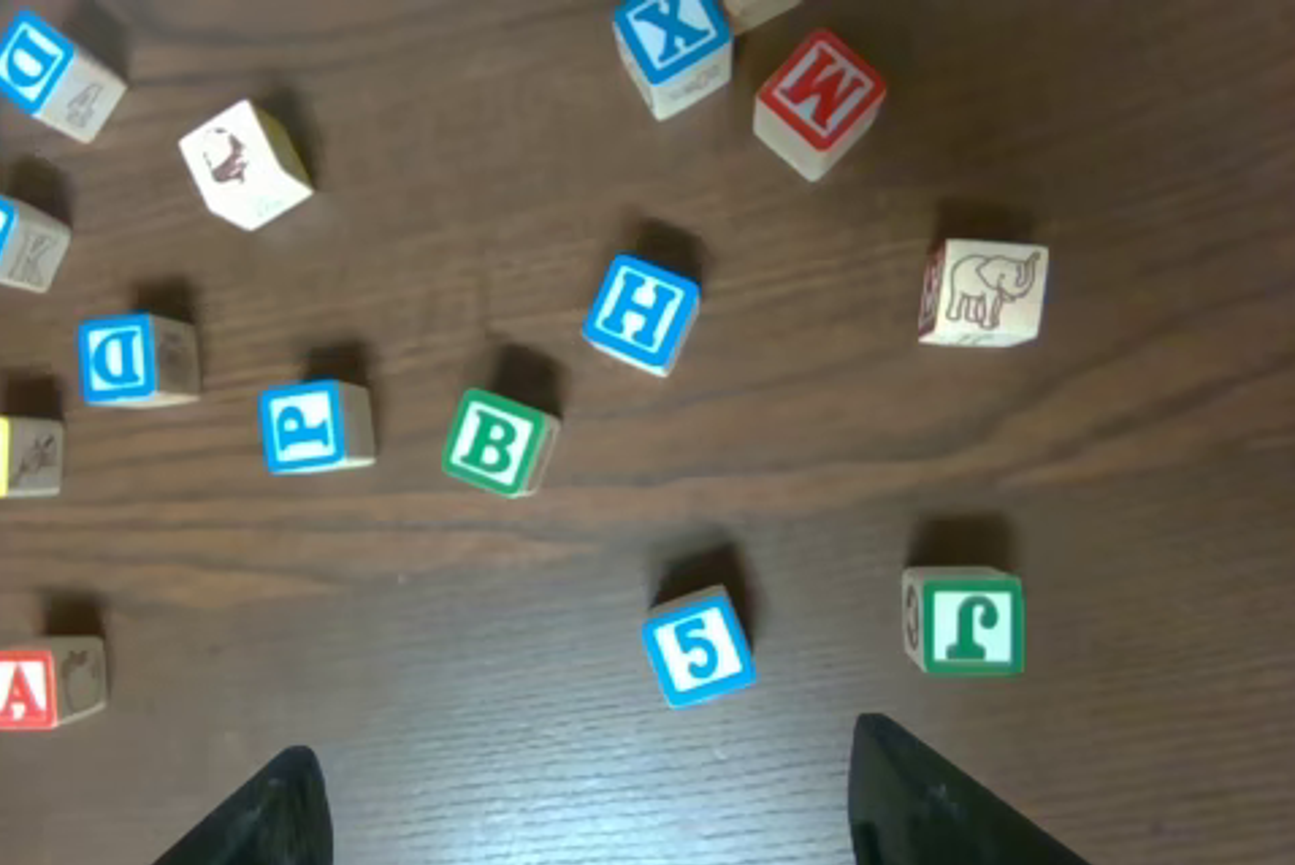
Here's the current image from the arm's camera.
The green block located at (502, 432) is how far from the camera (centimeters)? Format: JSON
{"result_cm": 29.8}
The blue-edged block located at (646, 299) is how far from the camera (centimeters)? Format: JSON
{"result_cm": 28.9}
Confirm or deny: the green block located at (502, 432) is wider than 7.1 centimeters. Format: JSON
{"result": false}
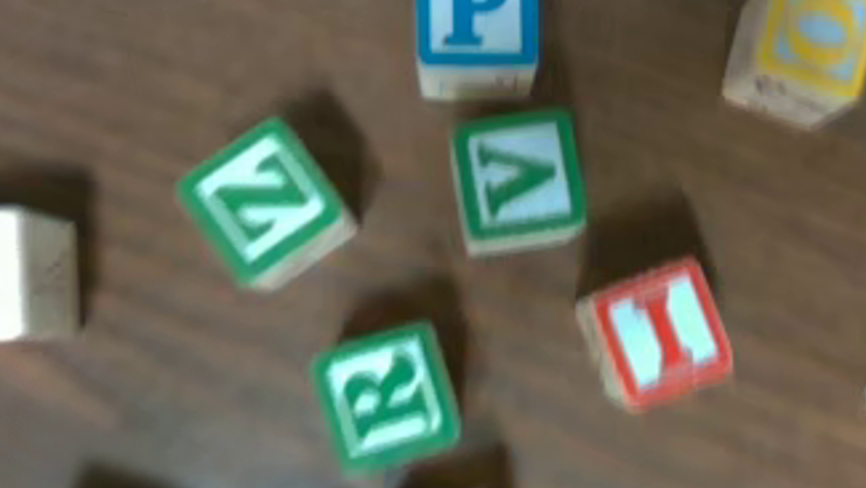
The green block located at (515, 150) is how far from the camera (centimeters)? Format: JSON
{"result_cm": 21.3}
